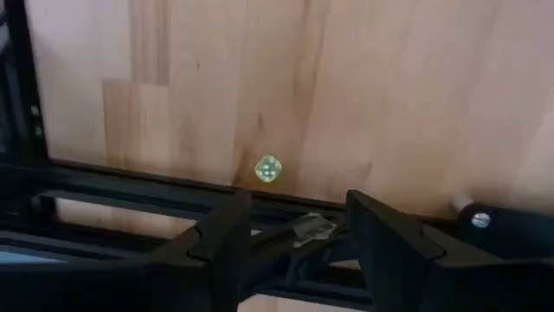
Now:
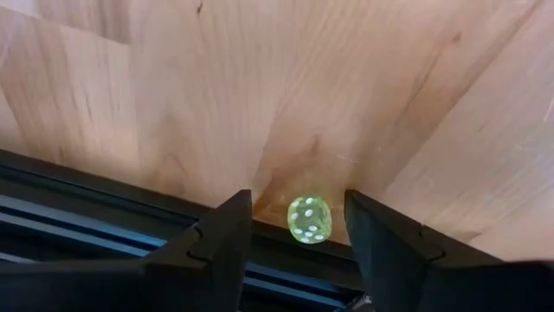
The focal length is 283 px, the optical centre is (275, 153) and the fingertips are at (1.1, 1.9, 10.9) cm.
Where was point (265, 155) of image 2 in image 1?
[236, 136]
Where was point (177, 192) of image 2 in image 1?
[190, 175]
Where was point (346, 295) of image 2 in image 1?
[295, 215]
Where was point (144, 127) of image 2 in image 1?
[173, 134]
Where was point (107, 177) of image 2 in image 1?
[150, 172]
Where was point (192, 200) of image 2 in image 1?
[199, 180]
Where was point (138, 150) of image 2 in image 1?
[169, 150]
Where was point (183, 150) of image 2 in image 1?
[193, 142]
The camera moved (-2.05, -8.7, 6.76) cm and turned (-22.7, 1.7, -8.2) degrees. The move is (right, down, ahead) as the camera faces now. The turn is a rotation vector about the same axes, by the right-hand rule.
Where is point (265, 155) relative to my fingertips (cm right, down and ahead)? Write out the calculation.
In image 1: (236, 136)
Lens distortion: small
Without the rotation = (236, 136) rotated by (22.7, -1.7, 8.2) degrees = (234, 7)
Disparity in y = 7 - 155 = -148 px
Pixels from centre = 7 - 153 = -146 px
Depth = (focal length · move down - pixels from centre · move ahead) / disparity = (283 · (-8.7) - (-146) · 6.76) / (-148) = (-2462.1 - (-986.96)) / (-148) = -1475.14 / (-148) = 10.0 cm
Right of the camera = (x - centre x) · depth / focal length = (265 - 275) · 10.0 / 283 = -0.4 cm
Down from the camera = (y - centre y) · depth / focal length = (155 - 153) · 10.0 / 283 = 0.1 cm
Offset = (right, down, depth) - fingertips = (-0.4, 0.1, 10.0) - (1.1, 1.9, 10.9) = (-1.5, -1.8, -0.9) cm
Would closing now pinch that exact spot? no
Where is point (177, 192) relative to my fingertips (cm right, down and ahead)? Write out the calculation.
In image 1: (190, 175)
Lens distortion: small
Without the rotation = (190, 175) rotated by (22.7, -1.7, 8.2) degrees = (181, 45)
Disparity in y = 45 - 192 = -147 px
Pixels from centre = 45 - 153 = -108 px
Depth = (focal length · move down - pixels from centre · move ahead) / disparity = (283 · (-8.7) - (-108) · 6.76) / (-147) = (-2462.1 - (-730.08)) / (-147) = -1732.02 / (-147) = 11.8 cm
Right of the camera = (x - centre x) · depth / focal length = (177 - 275) · 11.8 / 283 = -4.1 cm
Down from the camera = (y - centre y) · depth / focal length = (192 - 153) · 11.8 / 283 = 1.6 cm
Offset = (right, down, depth) - fingertips = (-4.1, 1.6, 11.8) - (1.1, 1.9, 10.9) = (-5.2, -0.3, 0.9) cm
Would closing now pinch that exact spot? no
